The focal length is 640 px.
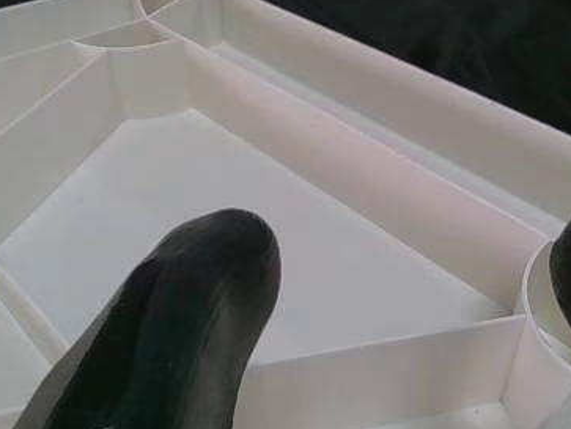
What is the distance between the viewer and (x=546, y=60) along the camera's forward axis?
331 millimetres

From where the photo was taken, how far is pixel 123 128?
0.290 metres

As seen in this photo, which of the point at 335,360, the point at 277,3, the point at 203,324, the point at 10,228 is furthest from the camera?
the point at 277,3

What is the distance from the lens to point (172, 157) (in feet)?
0.881

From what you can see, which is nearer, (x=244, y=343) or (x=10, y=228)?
(x=244, y=343)

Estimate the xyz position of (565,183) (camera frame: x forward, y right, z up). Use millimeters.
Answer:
(212, 97, 11)

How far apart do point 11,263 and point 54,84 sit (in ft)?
0.309

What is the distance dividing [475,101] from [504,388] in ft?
0.362

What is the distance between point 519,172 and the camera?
22.6cm

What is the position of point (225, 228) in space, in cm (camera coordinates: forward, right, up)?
(9.6, -0.8, -0.2)

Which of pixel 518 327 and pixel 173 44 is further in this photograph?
pixel 173 44

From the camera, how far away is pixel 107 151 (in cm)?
27.5

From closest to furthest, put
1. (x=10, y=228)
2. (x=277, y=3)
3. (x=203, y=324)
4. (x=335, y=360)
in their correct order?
(x=203, y=324), (x=335, y=360), (x=10, y=228), (x=277, y=3)

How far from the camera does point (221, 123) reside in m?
0.286

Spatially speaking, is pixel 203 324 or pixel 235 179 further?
pixel 235 179

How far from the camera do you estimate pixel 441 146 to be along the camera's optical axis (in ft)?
0.827

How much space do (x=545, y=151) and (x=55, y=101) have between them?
0.595 feet

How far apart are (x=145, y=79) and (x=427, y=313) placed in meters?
0.168

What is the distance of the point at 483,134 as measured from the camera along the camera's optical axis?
0.233 m

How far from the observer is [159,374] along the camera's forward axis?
0.213 ft

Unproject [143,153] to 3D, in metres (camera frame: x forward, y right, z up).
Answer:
(0.273, -0.058, 0.025)

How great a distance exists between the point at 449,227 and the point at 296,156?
0.075m

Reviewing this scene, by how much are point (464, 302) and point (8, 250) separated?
15.2cm
